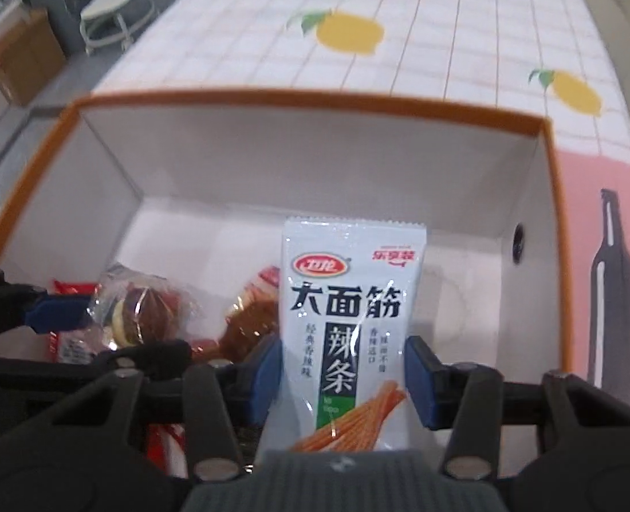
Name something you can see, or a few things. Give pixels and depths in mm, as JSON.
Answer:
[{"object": "orange-rimmed white box", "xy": [292, 94], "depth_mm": 210}, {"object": "pink mat", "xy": [618, 271], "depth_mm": 250}, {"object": "white spicy-strip packet", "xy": [349, 311], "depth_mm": 151}]

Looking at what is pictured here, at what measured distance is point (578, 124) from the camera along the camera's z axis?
0.321 m

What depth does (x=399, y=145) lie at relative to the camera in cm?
21.9

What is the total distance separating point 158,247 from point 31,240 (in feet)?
0.337

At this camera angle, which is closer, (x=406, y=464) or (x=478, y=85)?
(x=406, y=464)

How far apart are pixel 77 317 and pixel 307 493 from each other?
17.7cm

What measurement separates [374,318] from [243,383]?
0.203 ft

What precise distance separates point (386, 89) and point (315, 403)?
0.311 meters

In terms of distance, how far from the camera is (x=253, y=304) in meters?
0.260

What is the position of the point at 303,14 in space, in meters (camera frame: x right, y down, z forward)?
(-0.018, -0.289, 0.459)

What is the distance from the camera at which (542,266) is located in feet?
0.563

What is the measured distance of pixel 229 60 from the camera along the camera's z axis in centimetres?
42.8

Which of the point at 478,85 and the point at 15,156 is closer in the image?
the point at 478,85

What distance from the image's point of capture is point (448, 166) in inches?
8.80

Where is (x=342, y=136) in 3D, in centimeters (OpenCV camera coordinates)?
(1.4, -6.4, 22.4)

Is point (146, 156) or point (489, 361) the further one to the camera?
point (146, 156)

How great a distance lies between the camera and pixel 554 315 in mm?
148

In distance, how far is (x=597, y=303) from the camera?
0.796 feet
